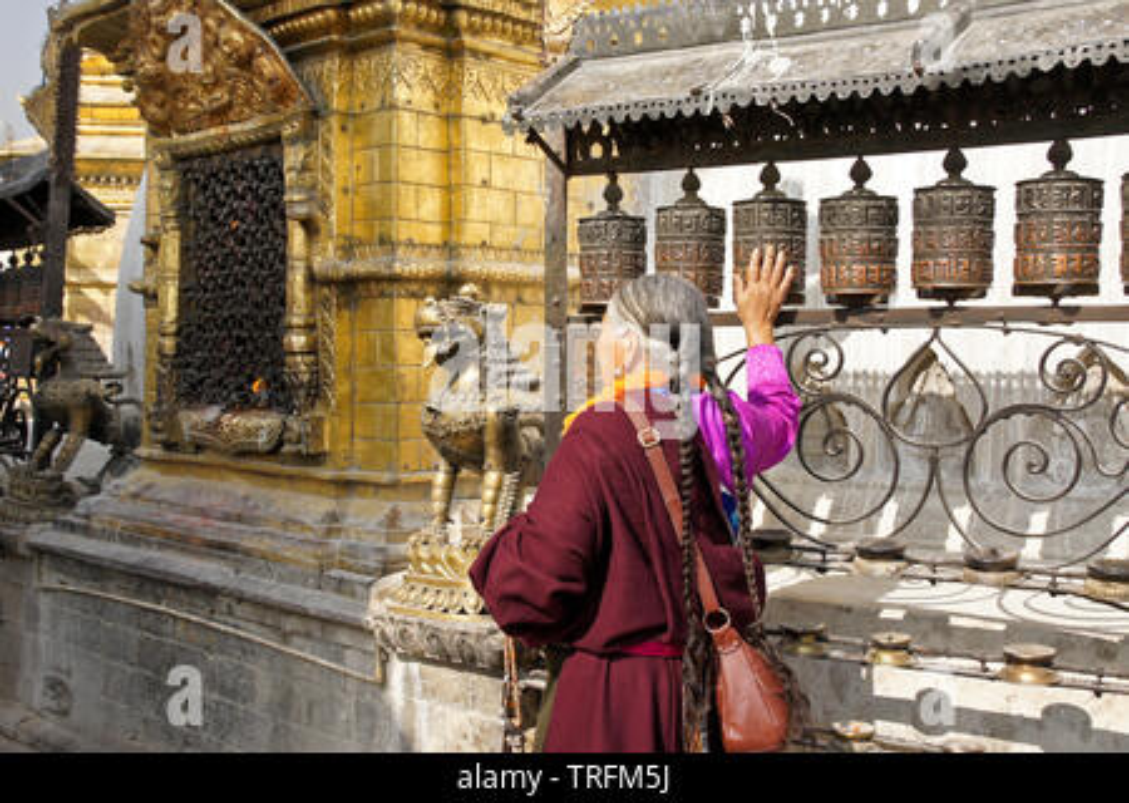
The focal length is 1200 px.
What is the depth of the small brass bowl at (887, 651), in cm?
410.9
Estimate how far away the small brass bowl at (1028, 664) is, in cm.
392.4
